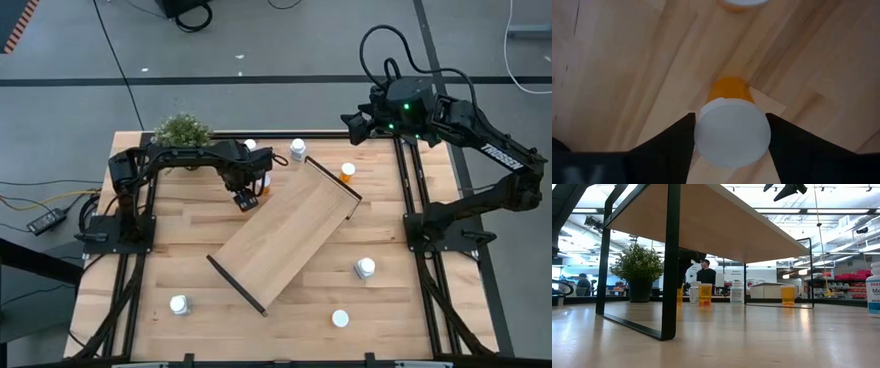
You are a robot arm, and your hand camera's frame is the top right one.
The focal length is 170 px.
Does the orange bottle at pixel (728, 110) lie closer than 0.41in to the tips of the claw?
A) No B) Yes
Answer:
A)
